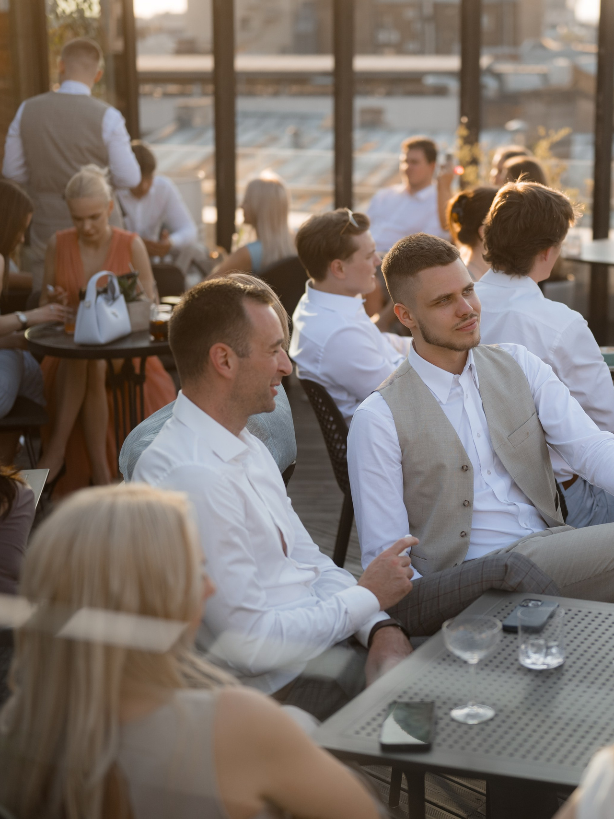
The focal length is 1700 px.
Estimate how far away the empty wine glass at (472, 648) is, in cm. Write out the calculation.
Edges: (473, 614), (466, 723)
Real size ~ 16.2 cm
Size in the image = sqrt((473 - 466)**2 + (723 - 614)**2) = 109 px
Depth = focal length * real size / size in the image = 1700 * 16.2 / 109 = 252.7 cm
